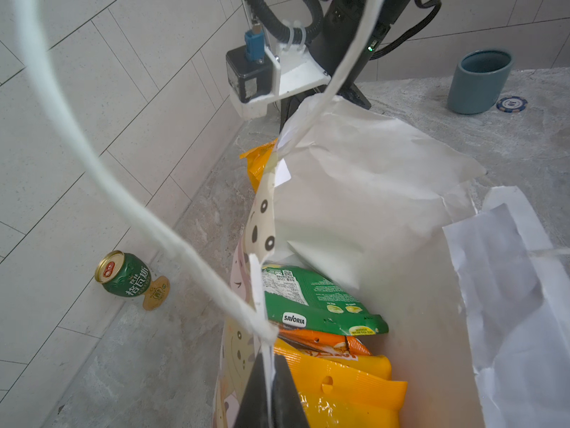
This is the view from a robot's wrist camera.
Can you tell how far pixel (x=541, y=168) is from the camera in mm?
397
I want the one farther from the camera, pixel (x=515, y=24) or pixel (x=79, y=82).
pixel (x=515, y=24)
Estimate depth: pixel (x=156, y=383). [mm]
347
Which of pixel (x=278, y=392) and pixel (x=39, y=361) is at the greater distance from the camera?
pixel (x=39, y=361)
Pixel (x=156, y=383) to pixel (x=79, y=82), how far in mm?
462
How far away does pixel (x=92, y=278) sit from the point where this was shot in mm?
416
